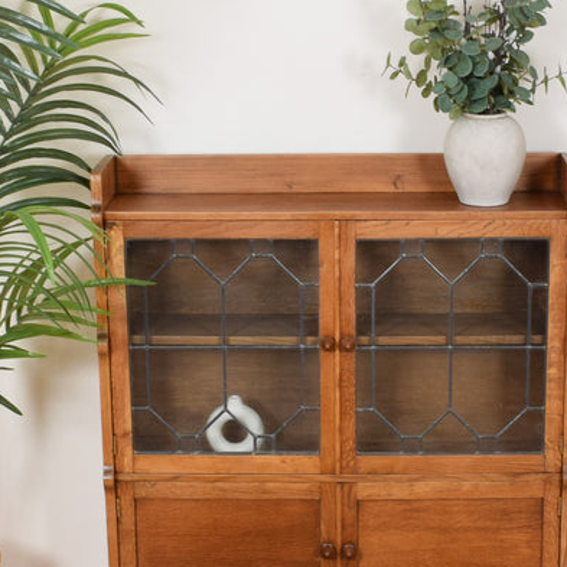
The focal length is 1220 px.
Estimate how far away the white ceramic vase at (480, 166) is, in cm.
264.3
